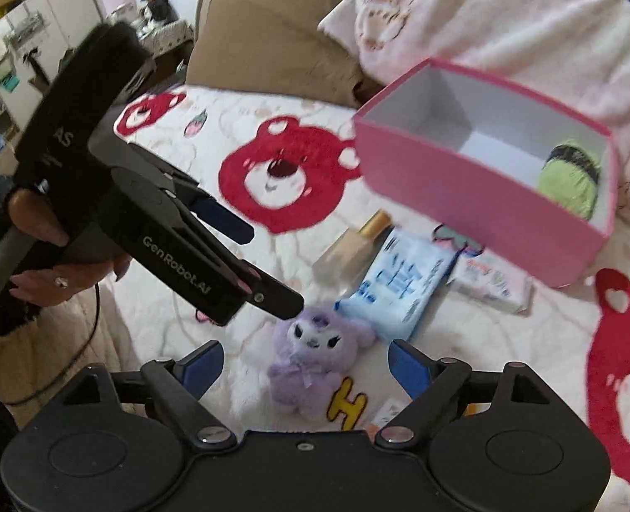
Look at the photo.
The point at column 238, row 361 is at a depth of 28.7 centimeters.
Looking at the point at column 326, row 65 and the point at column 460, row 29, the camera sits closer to the point at column 460, row 29.
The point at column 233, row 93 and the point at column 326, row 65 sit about 27.2 centimeters from each other.
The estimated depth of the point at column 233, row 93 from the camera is 64.7 centimeters.
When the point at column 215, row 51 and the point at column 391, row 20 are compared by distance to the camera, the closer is the point at column 391, row 20.
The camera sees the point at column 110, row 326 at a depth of 32.5 centimeters.
